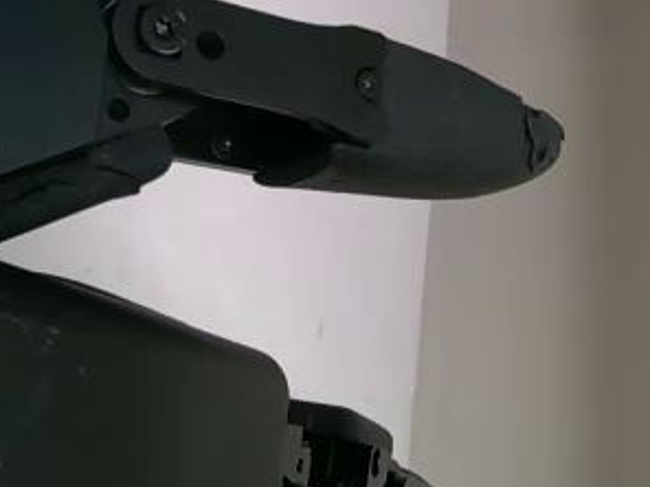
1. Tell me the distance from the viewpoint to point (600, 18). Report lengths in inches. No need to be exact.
34 inches
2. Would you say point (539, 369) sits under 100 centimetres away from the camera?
yes
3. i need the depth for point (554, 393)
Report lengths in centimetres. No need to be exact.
77 centimetres
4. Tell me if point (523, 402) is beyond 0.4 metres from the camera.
yes
